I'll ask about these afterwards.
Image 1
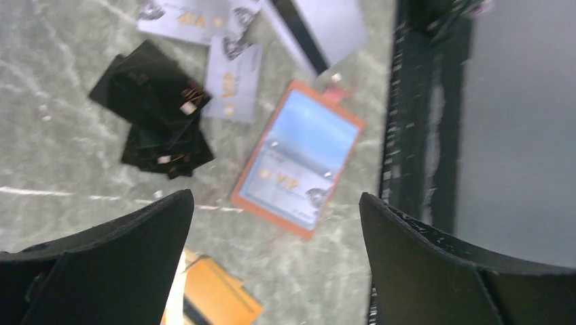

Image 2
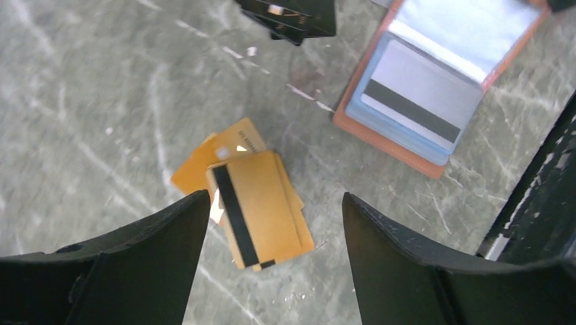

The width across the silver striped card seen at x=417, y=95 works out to 5.8 cm.
